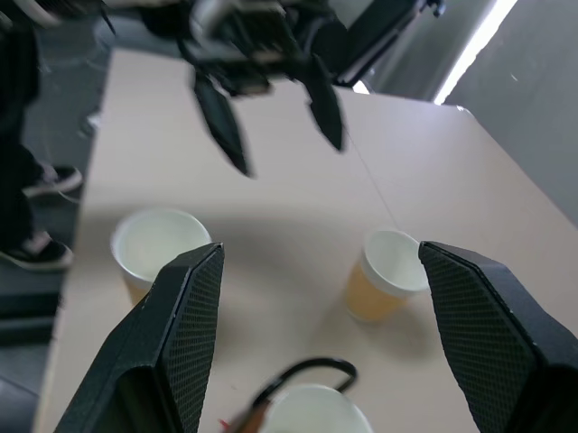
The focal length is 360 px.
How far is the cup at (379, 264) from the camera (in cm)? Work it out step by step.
True size ≈ 8.2 cm
Endpoints: (372, 232), (391, 311)
Apparent size = √((391 - 372)² + (311 - 232)²) = 81 px
Depth = focal length · true size / apparent size = 360 · 8.2 / 81 = 36.4 cm
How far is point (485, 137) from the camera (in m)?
0.787
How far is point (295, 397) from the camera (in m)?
0.217
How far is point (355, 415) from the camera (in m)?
0.219
